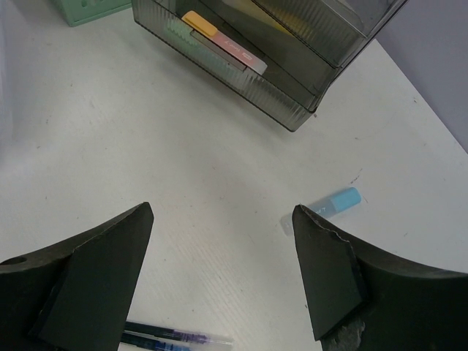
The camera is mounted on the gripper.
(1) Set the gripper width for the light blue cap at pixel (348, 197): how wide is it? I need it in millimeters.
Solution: Close to 23 millimeters.
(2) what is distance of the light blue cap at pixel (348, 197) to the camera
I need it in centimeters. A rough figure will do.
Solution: Its depth is about 38 centimeters.
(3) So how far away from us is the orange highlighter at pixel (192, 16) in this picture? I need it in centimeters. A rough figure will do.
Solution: 34 centimeters, roughly.
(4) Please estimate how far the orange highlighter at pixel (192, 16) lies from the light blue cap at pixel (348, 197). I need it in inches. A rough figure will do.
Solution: It's about 12 inches.
